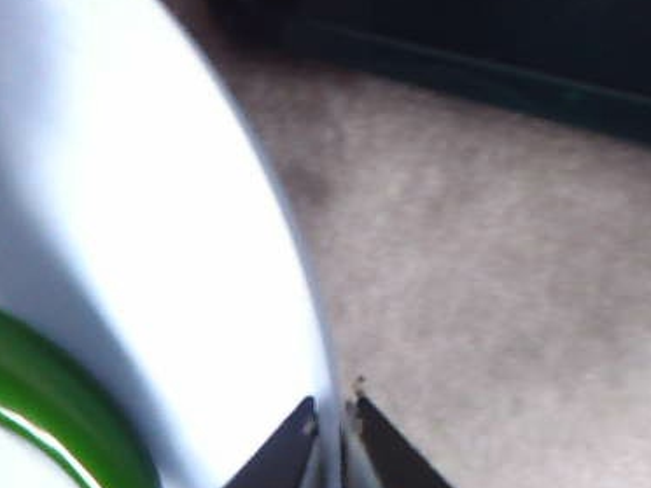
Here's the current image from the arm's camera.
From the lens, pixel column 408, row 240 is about 23 cm away.
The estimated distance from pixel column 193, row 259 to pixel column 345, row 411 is 5 cm.
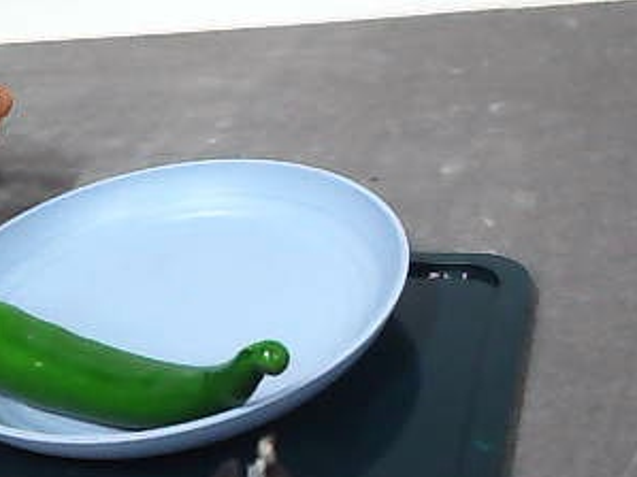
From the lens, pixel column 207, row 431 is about 30 cm away.
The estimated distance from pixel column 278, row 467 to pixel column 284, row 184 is 33 cm.
